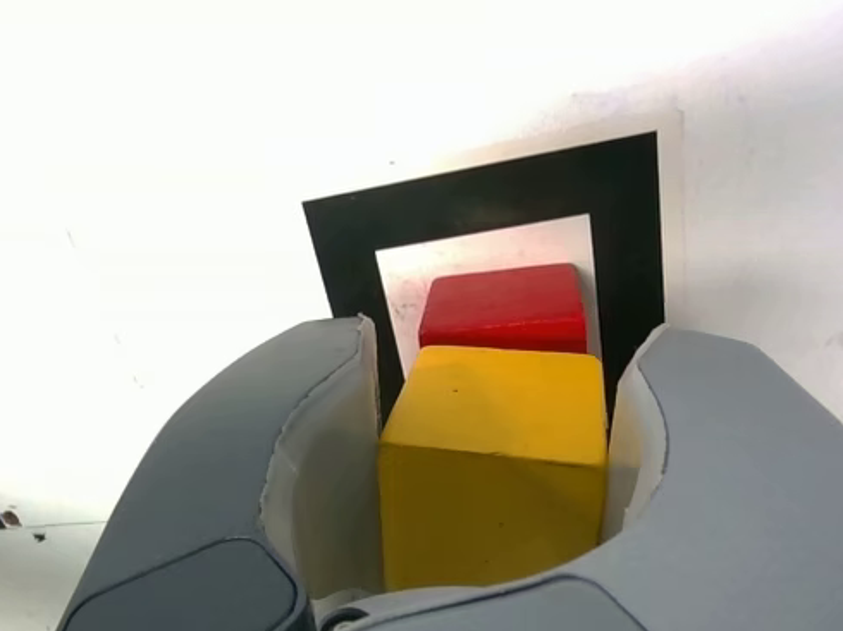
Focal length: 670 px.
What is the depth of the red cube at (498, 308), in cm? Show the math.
Physical span ≈ 4.1 cm
Endpoints: (425, 308), (587, 308)
Apparent span = 587 − 425 = 162 px
Depth = focal length × physical span ÷ apparent span = 670 × 4.1 ÷ 162 = 17.0 cm
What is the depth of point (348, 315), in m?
0.211
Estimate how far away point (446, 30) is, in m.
0.169
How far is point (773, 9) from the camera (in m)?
0.155
